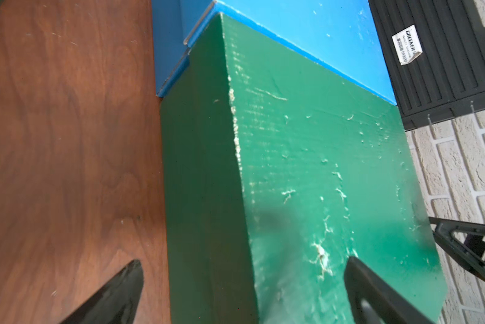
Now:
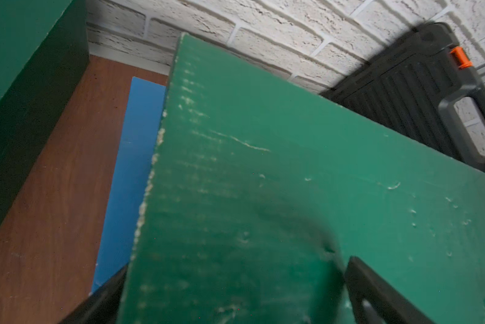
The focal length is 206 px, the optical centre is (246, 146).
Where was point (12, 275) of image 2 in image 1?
[50, 11]
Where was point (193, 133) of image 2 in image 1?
moved
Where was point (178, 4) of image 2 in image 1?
out of view
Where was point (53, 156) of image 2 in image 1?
out of view
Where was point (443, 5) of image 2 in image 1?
out of view
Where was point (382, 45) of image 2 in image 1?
out of view
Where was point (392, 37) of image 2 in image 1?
out of view
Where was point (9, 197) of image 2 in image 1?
out of view
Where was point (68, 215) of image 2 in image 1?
out of view
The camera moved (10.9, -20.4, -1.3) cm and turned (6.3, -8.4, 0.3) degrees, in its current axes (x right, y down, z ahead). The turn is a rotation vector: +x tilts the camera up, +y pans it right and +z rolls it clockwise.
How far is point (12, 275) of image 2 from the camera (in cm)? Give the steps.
In image 1: (50, 11)
Lens distortion: small, but non-square pixels can throw off triangulation
Estimated depth ≈ 20.9 cm
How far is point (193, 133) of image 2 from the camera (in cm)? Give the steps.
In image 1: it moved, so can't triangulate
Estimated depth ≈ 7.7 cm
